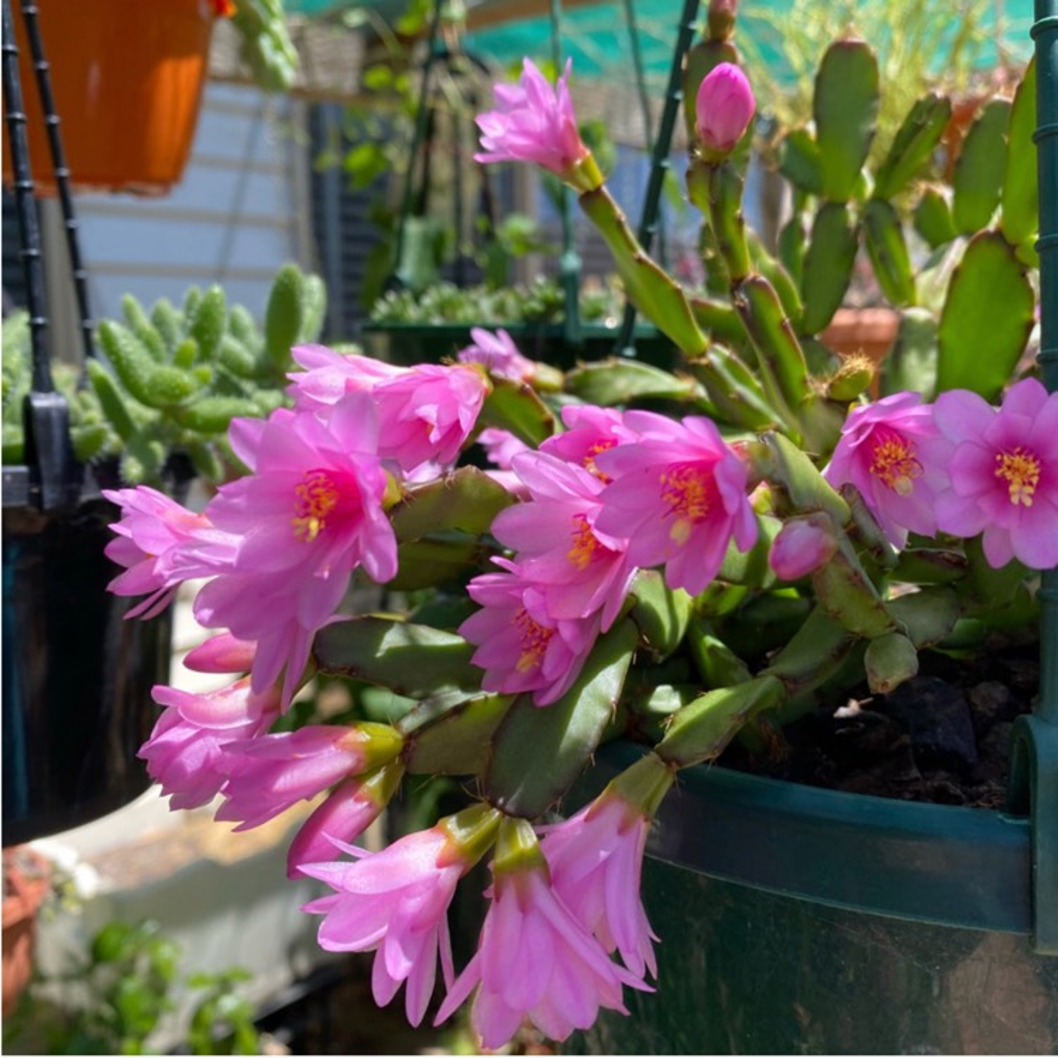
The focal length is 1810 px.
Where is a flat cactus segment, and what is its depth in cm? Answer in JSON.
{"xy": [985, 318], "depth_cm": 60.0}
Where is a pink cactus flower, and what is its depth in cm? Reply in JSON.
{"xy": [299, 532], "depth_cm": 46.0}
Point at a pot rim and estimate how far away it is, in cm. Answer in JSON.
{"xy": [840, 844], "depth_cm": 48.6}
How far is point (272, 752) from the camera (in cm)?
48.5
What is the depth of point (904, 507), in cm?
50.5
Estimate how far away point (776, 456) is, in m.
0.487
